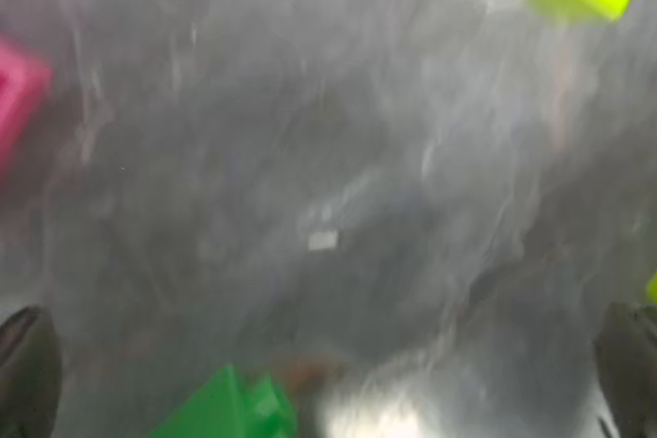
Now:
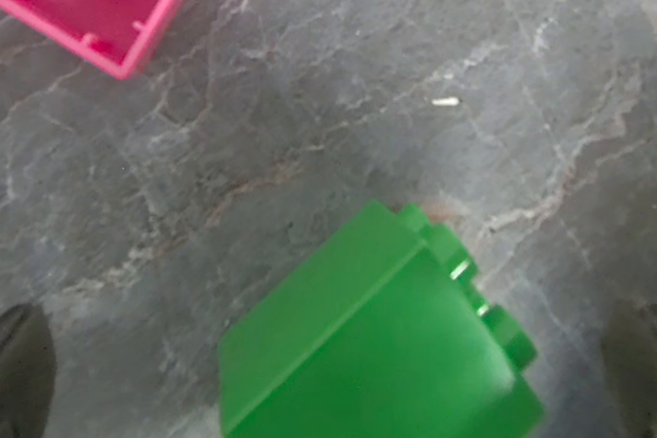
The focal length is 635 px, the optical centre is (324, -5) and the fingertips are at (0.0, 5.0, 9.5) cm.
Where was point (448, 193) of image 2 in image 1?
[329, 341]
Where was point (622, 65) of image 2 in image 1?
[519, 181]
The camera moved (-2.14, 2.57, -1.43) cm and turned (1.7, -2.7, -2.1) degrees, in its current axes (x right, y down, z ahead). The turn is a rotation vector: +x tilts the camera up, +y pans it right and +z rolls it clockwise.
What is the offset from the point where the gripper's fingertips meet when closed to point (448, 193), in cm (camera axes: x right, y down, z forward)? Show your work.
In image 1: (329, 341)
Lens distortion: small
Without the rotation = (329, 341) rotated by (-1.7, 2.7, 2.1) degrees = (346, 367)
Parallax in y = 367 − 193 = 174 px
Pixels from centre = 367 − (-5) = 372 px
Depth = (focal length × move down − pixels from centre × move ahead) / parallax = (635 × 2.57 − 372 × (-1.43)) / 174 = (1631.95 − (-531.96)) / 174 = 2163.91 / 174 = 12.4 cm
Right of the camera ≈ 2.4 cm
Down from the camera ≈ 3.6 cm
Offset = (right, down, depth) − fingertips = (2.4, 3.6, 12.4) − (0.0, 5.0, 9.5) = (2.4, -1.4, 2.9) cm
Would the fingertips close on that exact spot? no
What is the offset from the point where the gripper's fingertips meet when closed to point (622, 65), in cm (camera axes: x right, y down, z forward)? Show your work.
In image 1: (519, 181)
Lens distortion: small
Without the rotation = (519, 181) rotated by (-1.7, 2.7, 2.1) degrees = (547, 213)
Parallax in y = 213 − 65 = 148 px
Pixels from centre = 213 − (-5) = 218 px
Depth = (focal length × move down − pixels from centre × move ahead) / parallax = (635 × 2.57 − 218 × (-1.43)) / 148 = (1631.95 − (-311.74)) / 148 = 1943.69 / 148 = 13.1 cm
Right of the camera = (x − centre x) × depth / focal length = (622 − 324) × 13.1 / 635 = 6.1 cm
Down from the camera = (y − centre y) × depth / focal length = (65 − (-5)) × 13.1 / 635 = 1.4 cm
Offset = (right, down, depth) − fingertips = (6.1, 1.4, 13.1) − (0.0, 5.0, 9.5) = (6.1, -3.6, 3.6) cm
Would the fingertips close on that exact spot? no
